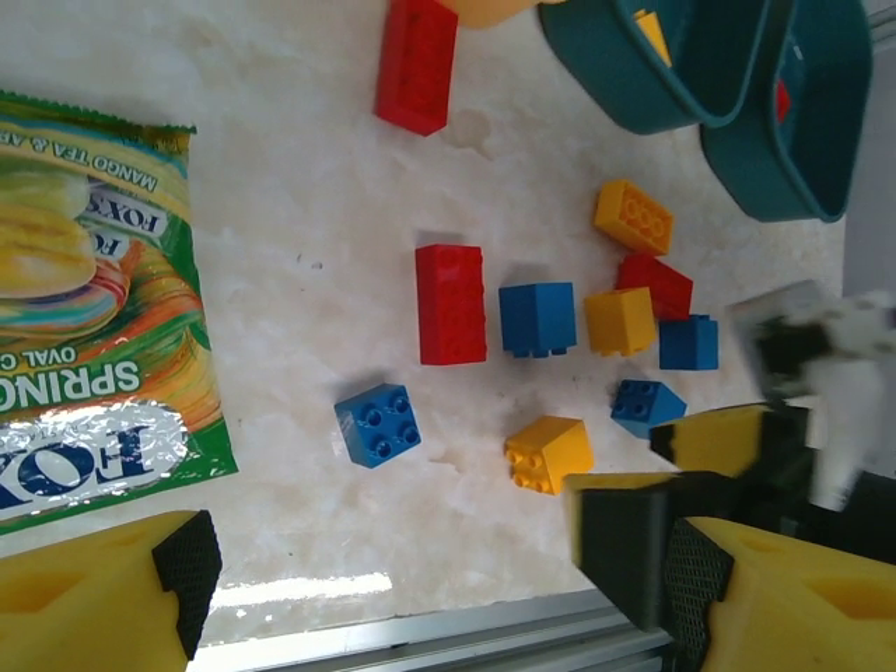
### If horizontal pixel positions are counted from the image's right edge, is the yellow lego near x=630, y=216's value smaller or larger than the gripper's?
smaller

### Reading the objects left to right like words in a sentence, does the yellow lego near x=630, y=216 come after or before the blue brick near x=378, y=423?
after

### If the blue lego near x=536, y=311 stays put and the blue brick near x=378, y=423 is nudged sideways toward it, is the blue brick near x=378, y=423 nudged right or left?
right

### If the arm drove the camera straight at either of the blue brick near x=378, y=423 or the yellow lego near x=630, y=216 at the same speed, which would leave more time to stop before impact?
the yellow lego

